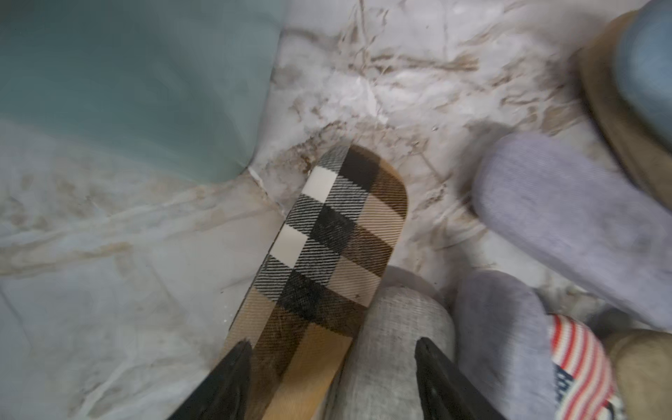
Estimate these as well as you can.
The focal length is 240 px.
Operator: How far forward along the approach axis does the plaid case at (299, 317) sit relative to the gripper's fingertips? (in cm) Format: JSON
Robot: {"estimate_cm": 1.8}
Operator: Compute the lateral displacement of the plaid case at (299, 317) from the center of the fingertips. (in cm) Format: JSON Positive means right.
Robot: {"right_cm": -1.5}
